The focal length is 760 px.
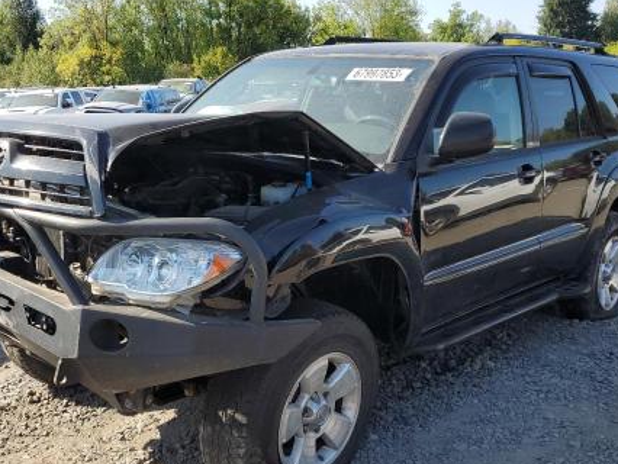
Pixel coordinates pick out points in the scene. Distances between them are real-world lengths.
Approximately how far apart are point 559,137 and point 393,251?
6.71 ft

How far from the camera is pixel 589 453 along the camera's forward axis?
3570 mm

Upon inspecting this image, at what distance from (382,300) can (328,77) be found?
1.35 metres

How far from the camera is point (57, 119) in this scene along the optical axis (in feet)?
9.95

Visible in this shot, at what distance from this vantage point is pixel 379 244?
330 cm

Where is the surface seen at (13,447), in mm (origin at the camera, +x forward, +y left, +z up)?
(3557, 1405, -1025)

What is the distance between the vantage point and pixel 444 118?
386 cm

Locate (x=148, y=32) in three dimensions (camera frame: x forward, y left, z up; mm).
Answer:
(48474, 10128, 12578)

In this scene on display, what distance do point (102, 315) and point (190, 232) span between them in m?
0.41

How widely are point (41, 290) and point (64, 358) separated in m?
0.34

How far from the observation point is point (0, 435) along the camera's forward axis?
367cm

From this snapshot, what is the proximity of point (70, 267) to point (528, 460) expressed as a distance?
222 centimetres

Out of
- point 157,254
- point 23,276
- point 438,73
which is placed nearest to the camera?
point 157,254

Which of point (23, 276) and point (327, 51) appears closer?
point (23, 276)

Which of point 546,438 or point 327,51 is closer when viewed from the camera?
point 546,438

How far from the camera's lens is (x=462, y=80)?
4.02m

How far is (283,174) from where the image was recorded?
3.51 metres

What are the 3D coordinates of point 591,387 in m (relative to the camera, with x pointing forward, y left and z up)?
(4.36, -1.61, -0.89)

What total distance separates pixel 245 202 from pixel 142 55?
46.7 metres

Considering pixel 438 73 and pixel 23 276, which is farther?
pixel 438 73

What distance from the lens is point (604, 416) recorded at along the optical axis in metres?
3.98

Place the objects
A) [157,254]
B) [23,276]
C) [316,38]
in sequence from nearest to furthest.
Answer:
[157,254] → [23,276] → [316,38]

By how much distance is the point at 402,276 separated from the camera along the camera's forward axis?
11.6 ft
